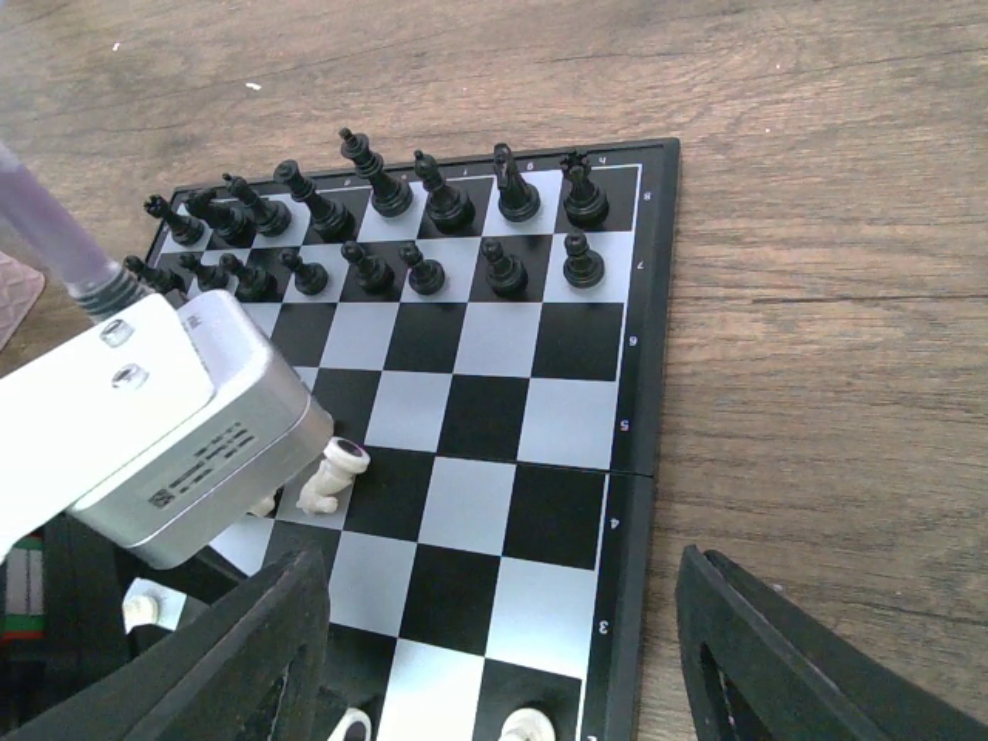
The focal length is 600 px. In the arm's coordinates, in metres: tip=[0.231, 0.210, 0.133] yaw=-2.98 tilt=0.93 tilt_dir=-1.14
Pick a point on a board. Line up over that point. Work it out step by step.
Board: at (485, 548)
Spot straight below the gripper: (614, 623)
Gap right in the picture ≈ -0.042 m
Gap up in the picture ≈ 0.025 m
Picture right, in the arm's axes = (cos(yaw), sin(yaw)) = (cos(-2.98), sin(-2.98)) = (-0.987, -0.161)
Picture up, in the arm's axes = (-sin(yaw), cos(yaw)) = (0.161, -0.987)
Move = gap right · picture right + gap up · picture up = -0.042 · (-0.987, -0.161) + 0.025 · (0.161, -0.987) = (0.045, -0.018) m
Target = tip + move = (0.231, 0.210) + (0.045, -0.018) = (0.276, 0.192) m
Length of the move = √(0.045² + (-0.018)²) = 0.048 m
Lined up before moving (within 0.02 m)? 0.048 ≥ 0.02, so no
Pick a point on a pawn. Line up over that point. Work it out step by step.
Pawn: at (426, 277)
Spot straight below the gripper: (614, 623)
Gap right in the picture ≈ -0.064 m
Gap up in the picture ≈ 0.133 m
Picture right, in the arm's axes = (cos(yaw), sin(yaw)) = (cos(-2.98), sin(-2.98)) = (-0.987, -0.161)
Picture up, in the arm's axes = (-sin(yaw), cos(yaw)) = (0.161, -0.987)
Move = gap right · picture right + gap up · picture up = -0.064 · (-0.987, -0.161) + 0.133 · (0.161, -0.987) = (0.085, -0.121) m
Target = tip + move = (0.231, 0.210) + (0.085, -0.121) = (0.316, 0.089) m
Length of the move = √(0.085² + (-0.121)²) = 0.148 m
Lined up before moving (within 0.02 m)? 0.148 ≥ 0.02, so no
